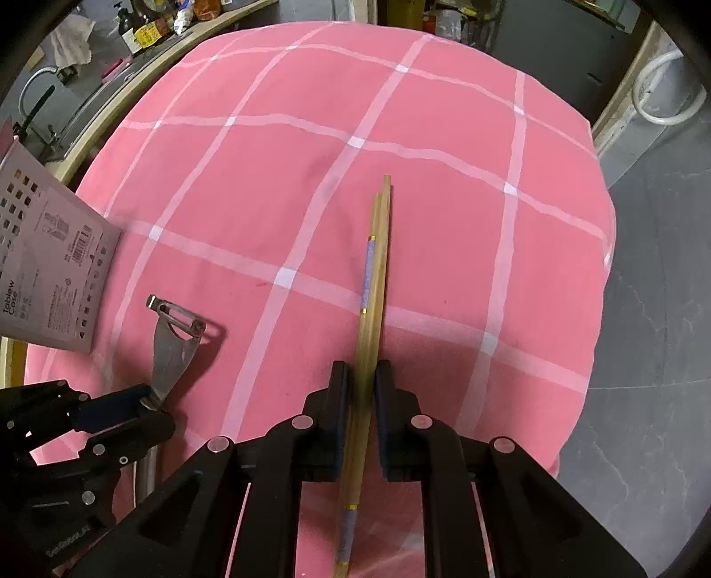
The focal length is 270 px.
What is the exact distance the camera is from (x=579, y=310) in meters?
0.130

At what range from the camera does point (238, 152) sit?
165 mm

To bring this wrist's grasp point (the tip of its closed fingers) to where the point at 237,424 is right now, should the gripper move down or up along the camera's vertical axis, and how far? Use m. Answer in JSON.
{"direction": "down", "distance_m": 0.032}

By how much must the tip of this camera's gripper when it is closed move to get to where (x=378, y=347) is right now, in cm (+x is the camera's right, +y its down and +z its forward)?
(1.0, -1.3, 0.3)

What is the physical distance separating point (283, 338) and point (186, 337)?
0.059 meters

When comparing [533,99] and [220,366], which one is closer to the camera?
[220,366]

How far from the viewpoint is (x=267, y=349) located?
137 mm

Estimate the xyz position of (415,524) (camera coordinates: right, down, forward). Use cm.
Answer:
(3.2, 12.1, 10.7)

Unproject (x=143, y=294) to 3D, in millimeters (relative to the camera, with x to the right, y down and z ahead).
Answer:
(-147, -4, 147)

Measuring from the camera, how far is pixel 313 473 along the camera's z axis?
0.216 ft

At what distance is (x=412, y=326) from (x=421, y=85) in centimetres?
19.5

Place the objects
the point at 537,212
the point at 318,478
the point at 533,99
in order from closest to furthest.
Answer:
1. the point at 318,478
2. the point at 537,212
3. the point at 533,99

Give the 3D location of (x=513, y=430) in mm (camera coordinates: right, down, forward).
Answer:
(84, 70, 116)

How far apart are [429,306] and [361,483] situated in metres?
0.095

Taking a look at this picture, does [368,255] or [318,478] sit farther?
[368,255]

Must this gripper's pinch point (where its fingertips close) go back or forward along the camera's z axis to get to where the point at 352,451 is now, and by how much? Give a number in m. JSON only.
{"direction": "back", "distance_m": 0.020}

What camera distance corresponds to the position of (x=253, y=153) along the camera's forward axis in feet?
0.535

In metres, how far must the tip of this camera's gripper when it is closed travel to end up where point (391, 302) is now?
0.040

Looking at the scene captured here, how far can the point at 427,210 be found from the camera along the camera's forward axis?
0.148m

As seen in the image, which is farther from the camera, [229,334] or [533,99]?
[533,99]

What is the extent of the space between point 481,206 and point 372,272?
0.081 meters

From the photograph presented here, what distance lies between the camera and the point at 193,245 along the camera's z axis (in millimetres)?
152

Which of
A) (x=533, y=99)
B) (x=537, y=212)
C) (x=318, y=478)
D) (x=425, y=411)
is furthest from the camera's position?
(x=533, y=99)

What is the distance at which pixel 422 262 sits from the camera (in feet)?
0.463

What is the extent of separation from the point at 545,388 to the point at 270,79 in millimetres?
305

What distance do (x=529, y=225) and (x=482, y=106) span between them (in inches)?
4.48

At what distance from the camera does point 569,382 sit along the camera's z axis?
0.398ft
